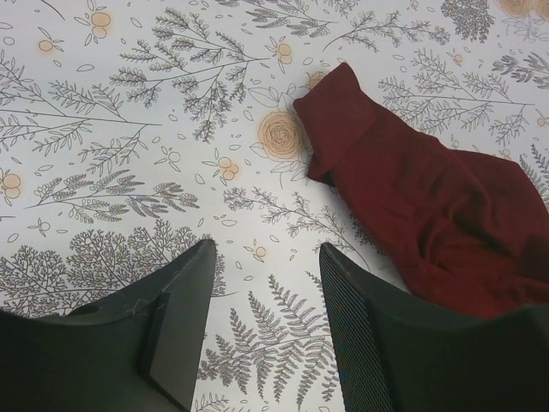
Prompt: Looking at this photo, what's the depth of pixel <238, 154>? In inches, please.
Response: Maybe 10.0 inches.

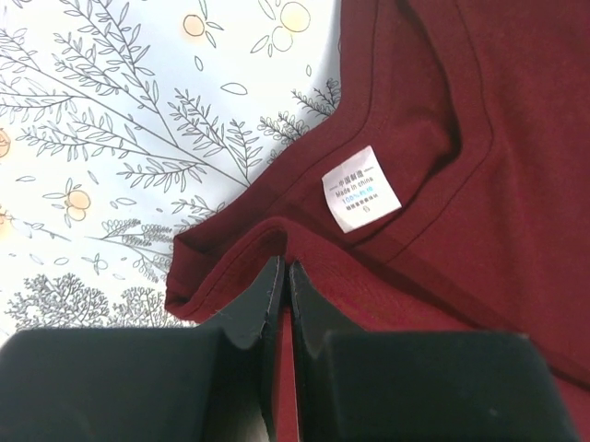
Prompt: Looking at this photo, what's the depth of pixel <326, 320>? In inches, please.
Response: Maybe 3.3 inches.

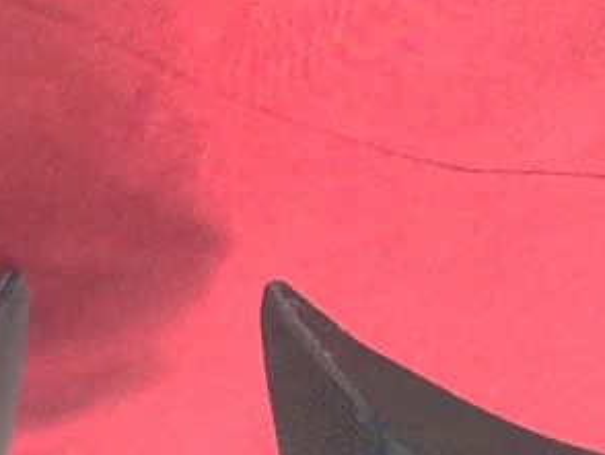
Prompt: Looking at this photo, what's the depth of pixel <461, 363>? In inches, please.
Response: Maybe 8.6 inches.

